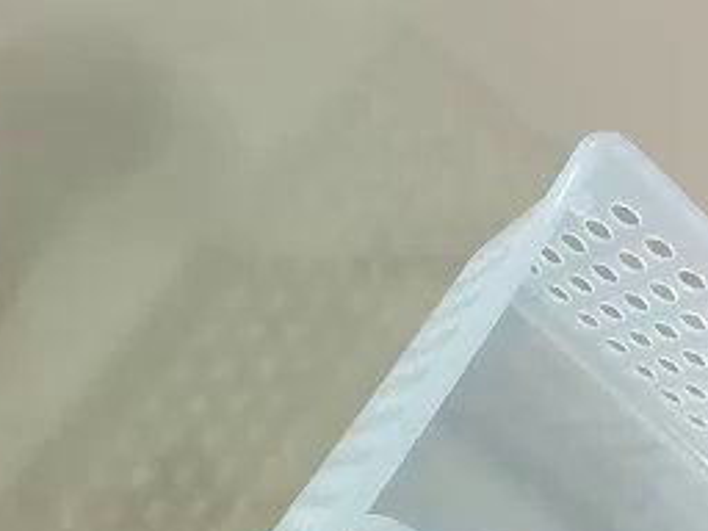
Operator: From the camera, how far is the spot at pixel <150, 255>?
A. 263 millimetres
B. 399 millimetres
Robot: A. 263 millimetres
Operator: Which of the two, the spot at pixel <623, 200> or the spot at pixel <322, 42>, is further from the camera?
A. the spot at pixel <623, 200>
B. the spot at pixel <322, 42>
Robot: B. the spot at pixel <322, 42>
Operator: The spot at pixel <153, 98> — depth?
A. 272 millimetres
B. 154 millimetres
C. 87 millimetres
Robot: A. 272 millimetres
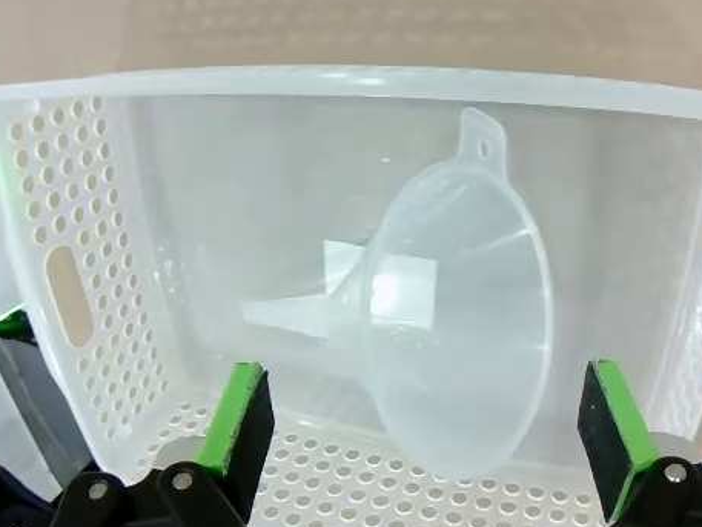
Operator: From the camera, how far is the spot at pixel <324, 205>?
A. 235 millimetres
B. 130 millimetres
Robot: A. 235 millimetres
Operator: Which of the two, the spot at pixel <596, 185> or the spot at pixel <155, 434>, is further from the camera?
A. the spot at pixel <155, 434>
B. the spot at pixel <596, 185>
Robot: A. the spot at pixel <155, 434>
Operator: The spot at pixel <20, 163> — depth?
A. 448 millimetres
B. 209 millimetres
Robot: B. 209 millimetres
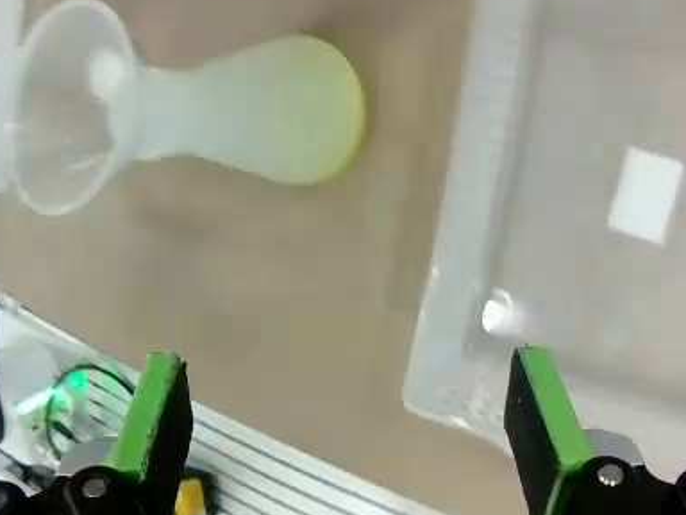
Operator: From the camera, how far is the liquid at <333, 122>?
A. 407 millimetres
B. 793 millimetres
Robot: A. 407 millimetres
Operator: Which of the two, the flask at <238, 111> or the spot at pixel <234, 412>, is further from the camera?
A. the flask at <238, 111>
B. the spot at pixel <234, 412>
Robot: B. the spot at pixel <234, 412>
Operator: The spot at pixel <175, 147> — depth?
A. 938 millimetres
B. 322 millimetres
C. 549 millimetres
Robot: B. 322 millimetres
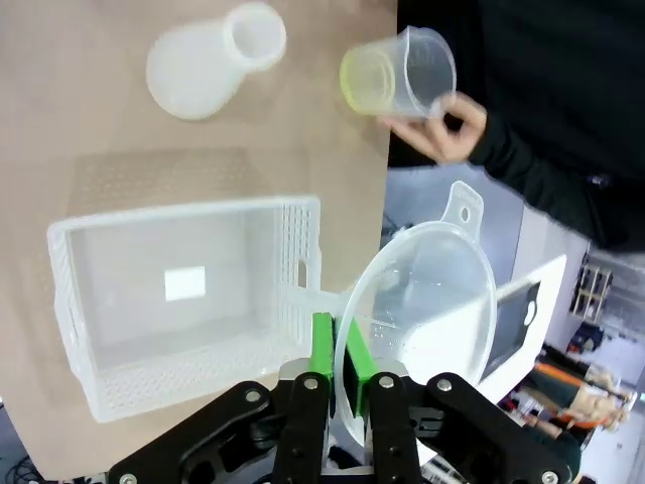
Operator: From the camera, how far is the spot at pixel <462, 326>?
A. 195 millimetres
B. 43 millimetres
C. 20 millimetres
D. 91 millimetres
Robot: A. 195 millimetres
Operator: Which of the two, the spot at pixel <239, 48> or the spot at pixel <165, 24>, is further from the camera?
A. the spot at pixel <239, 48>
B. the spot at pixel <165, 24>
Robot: B. the spot at pixel <165, 24>
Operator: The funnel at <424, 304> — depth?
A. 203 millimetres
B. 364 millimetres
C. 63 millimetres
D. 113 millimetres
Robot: A. 203 millimetres
